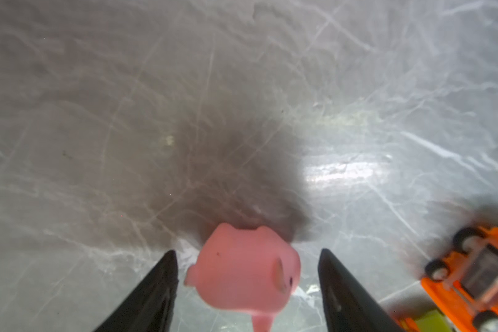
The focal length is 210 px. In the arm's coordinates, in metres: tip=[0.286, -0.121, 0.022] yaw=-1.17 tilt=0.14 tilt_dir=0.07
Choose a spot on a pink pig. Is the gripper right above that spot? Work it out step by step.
Pink pig: at (245, 272)
Where the gripper would land: (250, 261)
Gap right in the picture ≈ -0.001 m
Gap up in the picture ≈ 0.009 m (measured in the arm's xy plane; from this camera angle, the point appears below the landing spot)
Picture right, in the arm's axes = (cos(yaw), sin(yaw)) = (cos(-1.17), sin(-1.17)) = (0.390, -0.921)
Picture up, in the arm's axes = (-sin(yaw), cos(yaw)) = (0.921, 0.390)
Move = gap right * picture right + gap up * picture up = -0.001 * (0.390, -0.921) + 0.009 * (0.921, 0.390) = (0.008, 0.004) m
Goal = tip + move = (0.286, -0.121) + (0.008, 0.004) = (0.294, -0.117) m
Distance to move = sqrt(0.008^2 + 0.004^2) = 0.009 m
Lined up (within 0.02 m)? 0.009 < 0.02, so yes
